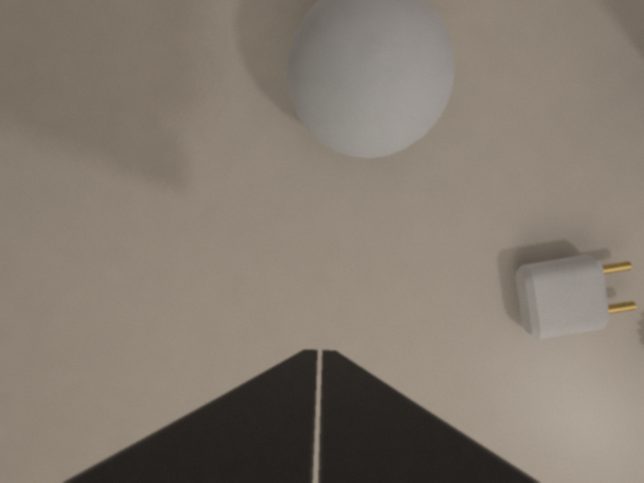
From the hand's current position, pixel (73, 202) is to the left.
The gripper's remaining advance to be level with the charger is 8.8 centimeters.
Measured at the fingertips, my distance to pixel (375, 357) is 11.5 centimeters.
